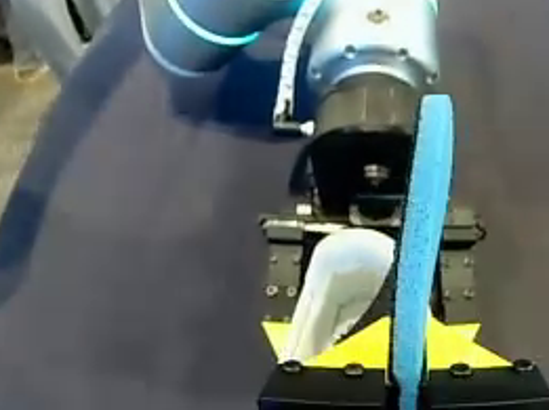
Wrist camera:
The distance between the lens and the point at [234, 7] is 29.9 centimetres.
Measured from the camera, the closer of the point at [45, 244] and the point at [346, 89] is the point at [346, 89].
The depth of the point at [512, 158] is 32.5 centimetres.
For the point at [381, 396] versus the point at [215, 41], closer to the camera is the point at [381, 396].
Between the point at [537, 299] and the point at [346, 89], the distance is 19.3 centimetres.
